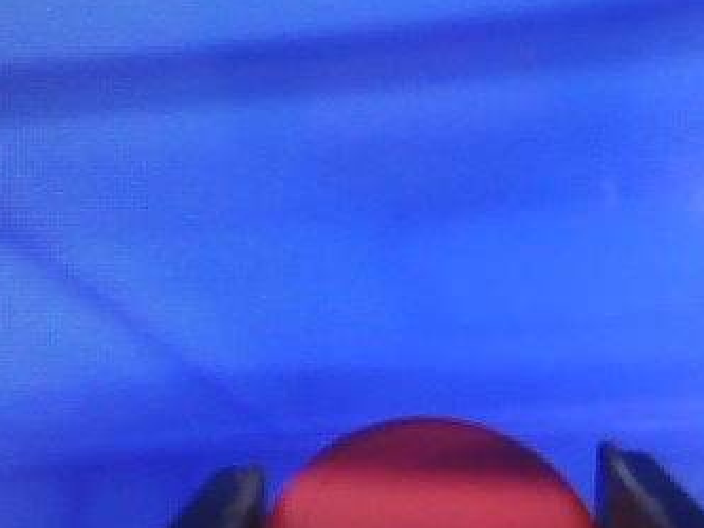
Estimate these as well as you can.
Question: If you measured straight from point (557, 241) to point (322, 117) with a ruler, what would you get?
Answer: ~3.9cm

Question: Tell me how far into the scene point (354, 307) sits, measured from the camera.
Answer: ~14.3cm

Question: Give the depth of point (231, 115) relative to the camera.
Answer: ~9.8cm

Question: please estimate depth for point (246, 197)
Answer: ~11.4cm

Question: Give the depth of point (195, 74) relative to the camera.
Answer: ~9.2cm

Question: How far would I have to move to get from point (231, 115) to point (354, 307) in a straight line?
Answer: ~5.1cm

